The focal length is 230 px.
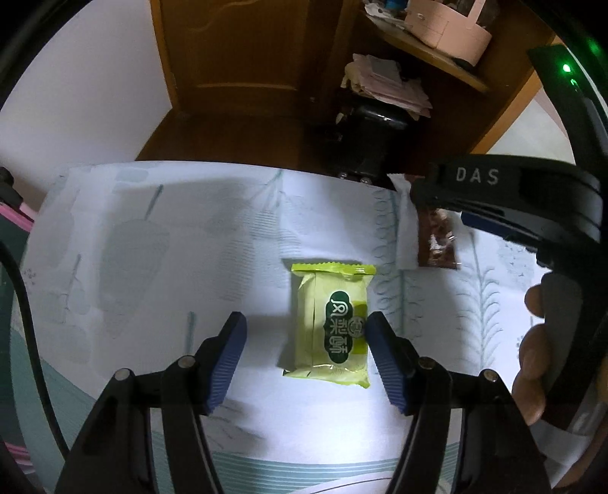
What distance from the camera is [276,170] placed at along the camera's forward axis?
0.16 meters

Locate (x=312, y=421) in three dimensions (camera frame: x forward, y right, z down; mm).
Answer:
(104, 5, 88)

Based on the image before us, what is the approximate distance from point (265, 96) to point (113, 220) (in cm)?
116.8

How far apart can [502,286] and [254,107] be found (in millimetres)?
1281

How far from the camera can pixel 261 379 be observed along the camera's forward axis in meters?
0.11

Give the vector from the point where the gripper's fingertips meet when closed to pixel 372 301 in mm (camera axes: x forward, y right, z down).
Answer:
(1, 41, -10)

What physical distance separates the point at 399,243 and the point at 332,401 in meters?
0.10

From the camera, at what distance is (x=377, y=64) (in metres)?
0.63

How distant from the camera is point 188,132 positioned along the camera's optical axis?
97.3 centimetres

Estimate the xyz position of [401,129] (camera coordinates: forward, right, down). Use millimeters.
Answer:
(672, 344, -449)

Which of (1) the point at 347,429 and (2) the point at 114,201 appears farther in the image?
(2) the point at 114,201

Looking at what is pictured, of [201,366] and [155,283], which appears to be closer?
[201,366]

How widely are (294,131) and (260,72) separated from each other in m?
0.36

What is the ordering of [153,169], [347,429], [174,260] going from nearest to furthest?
[347,429]
[174,260]
[153,169]

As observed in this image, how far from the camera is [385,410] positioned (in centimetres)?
10.9

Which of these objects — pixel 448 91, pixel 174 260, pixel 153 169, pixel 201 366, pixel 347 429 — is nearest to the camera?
pixel 201 366

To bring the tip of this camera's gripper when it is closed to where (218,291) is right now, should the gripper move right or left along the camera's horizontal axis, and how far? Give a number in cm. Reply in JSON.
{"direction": "left", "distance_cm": 4.6}

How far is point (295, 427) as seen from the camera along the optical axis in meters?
0.10

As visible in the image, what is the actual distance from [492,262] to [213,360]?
218 millimetres

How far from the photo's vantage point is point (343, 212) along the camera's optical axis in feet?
0.50

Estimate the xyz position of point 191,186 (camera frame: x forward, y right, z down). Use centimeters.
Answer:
(14.6, -7.7, -5.0)

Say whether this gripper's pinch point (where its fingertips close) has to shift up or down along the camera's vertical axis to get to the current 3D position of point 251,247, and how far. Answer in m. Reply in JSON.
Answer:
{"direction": "up", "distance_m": 0.041}

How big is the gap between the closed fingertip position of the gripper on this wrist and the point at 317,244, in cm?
4.5

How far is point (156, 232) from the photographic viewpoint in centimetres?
13.1

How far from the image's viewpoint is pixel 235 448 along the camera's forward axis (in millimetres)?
93

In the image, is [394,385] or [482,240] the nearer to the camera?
[394,385]

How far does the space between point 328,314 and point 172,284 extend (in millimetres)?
90
